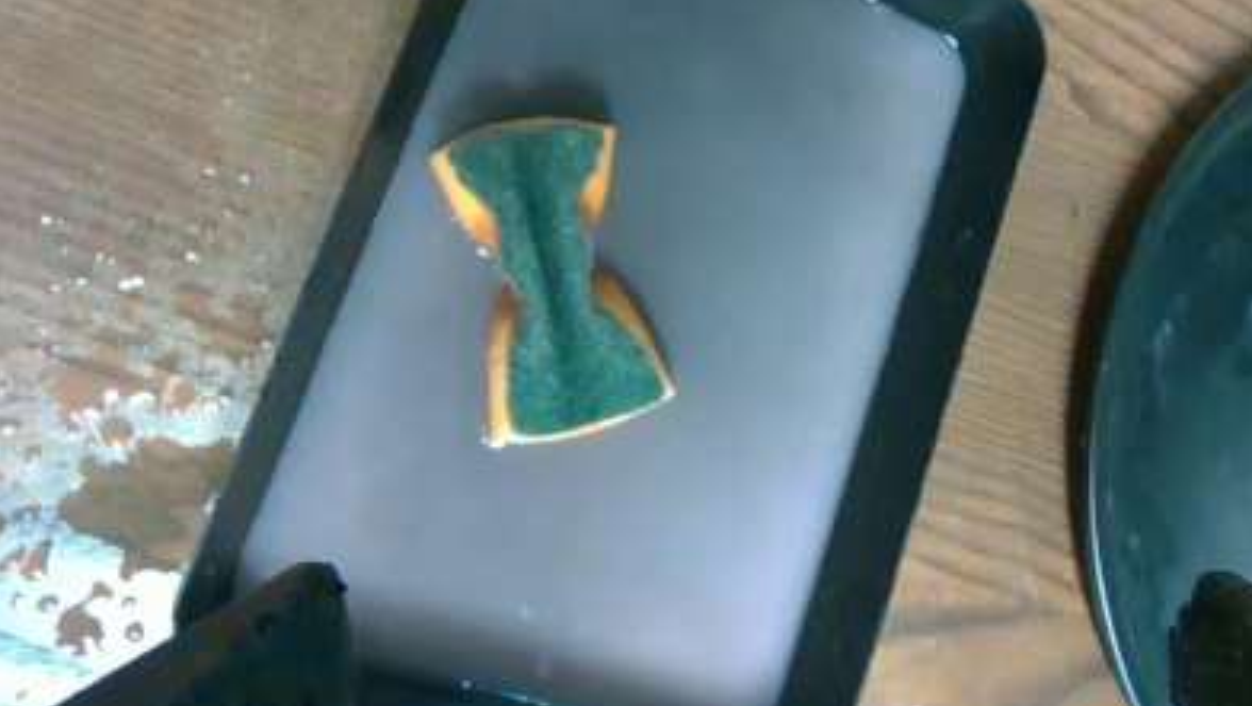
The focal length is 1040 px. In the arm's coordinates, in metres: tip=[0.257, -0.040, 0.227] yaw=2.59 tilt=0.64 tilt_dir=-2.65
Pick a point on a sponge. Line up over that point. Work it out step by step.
Sponge: pixel (576, 365)
Where the gripper would land: (498, 436)
Gap right in the image ≈ 0.021 m
Gap up in the image ≈ 0.020 m
Image right, in the arm's axes = (cos(yaw), sin(yaw)) = (cos(2.59), sin(2.59)) = (-0.852, 0.524)
Image up, in the arm's axes = (-sin(yaw), cos(yaw)) = (-0.524, -0.852)
Move = gap right × image right + gap up × image up = 0.021 × (-0.852, 0.524) + 0.020 × (-0.524, -0.852) = (-0.028, -0.006) m
Target = tip + move = (0.257, -0.040) + (-0.028, -0.006) = (0.229, -0.046) m
Distance to move = √((-0.028)² + (-0.006)²) = 0.029 m
Lined up before the move (within 0.02 m)? 0.029 ≥ 0.02, so no
